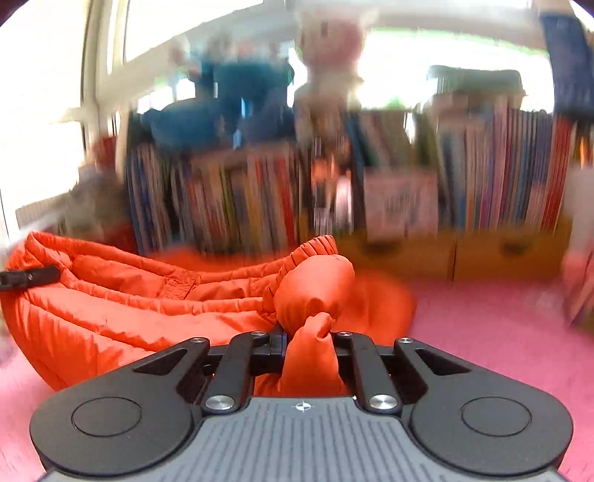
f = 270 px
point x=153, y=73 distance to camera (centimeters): 57.5
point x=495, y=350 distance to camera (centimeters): 25.0
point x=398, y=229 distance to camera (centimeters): 40.0
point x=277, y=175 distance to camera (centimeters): 45.3
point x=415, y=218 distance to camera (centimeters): 38.9
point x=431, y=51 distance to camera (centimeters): 42.7
